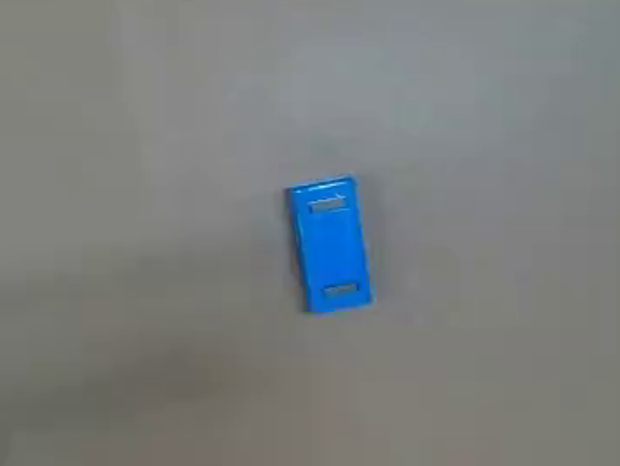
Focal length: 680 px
At full length, the eraser measures close to 11.0 centimetres.
The real width of the eraser is roughly 5.8 centimetres.
